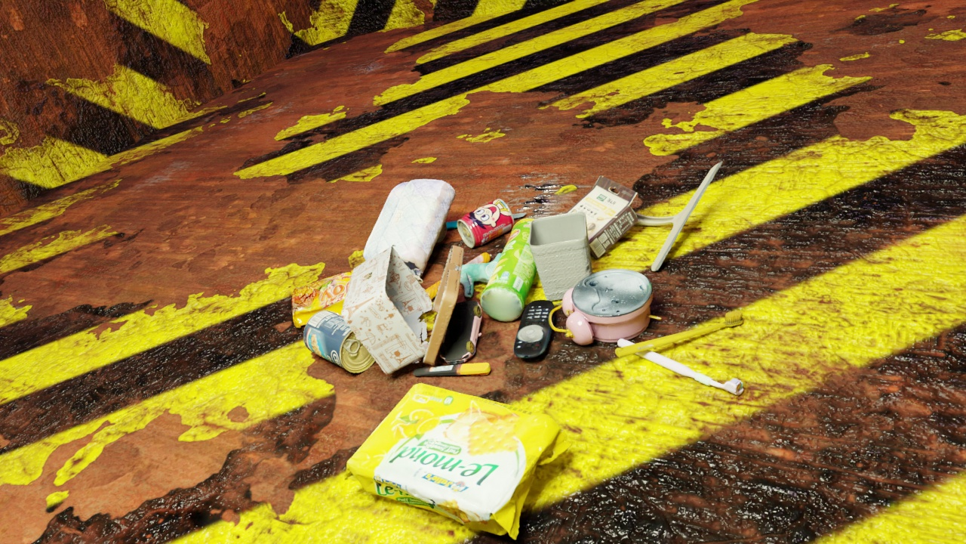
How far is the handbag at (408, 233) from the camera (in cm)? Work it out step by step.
Edge pixels: (443, 180), (405, 263)
Actual span across the line of sight ≈ 17.4 cm
Apparent span = sqrt((443 - 405)^2 + (263 - 180)^2) = 91 px
Focal length ≈ 690 px
Depth = focal length * actual span / apparent span = 690 * 17.4 / 91 = 131.9 cm
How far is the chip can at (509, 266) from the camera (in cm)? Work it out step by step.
Edge pixels: (532, 219), (494, 319)
Actual span across the line of sight ≈ 18.0 cm
Apparent span = sqrt((532 - 494)^2 + (319 - 219)^2) = 107 px
Depth = focal length * actual span / apparent span = 690 * 18.0 / 107 = 116.1 cm
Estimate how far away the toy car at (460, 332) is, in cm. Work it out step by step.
Edge pixels: (475, 300), (452, 364)
Actual span across the line of sight ≈ 10.6 cm
Apparent span = sqrt((475 - 452)^2 + (364 - 300)^2) = 68 px
Depth = focal length * actual span / apparent span = 690 * 10.6 / 68 = 107.6 cm
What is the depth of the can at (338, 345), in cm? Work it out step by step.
Edge pixels: (314, 314), (358, 373)
Actual span across the line of sight ≈ 11.8 cm
Apparent span = sqrt((358 - 314)^2 + (373 - 314)^2) = 74 px
Depth = focal length * actual span / apparent span = 690 * 11.8 / 74 = 110.0 cm
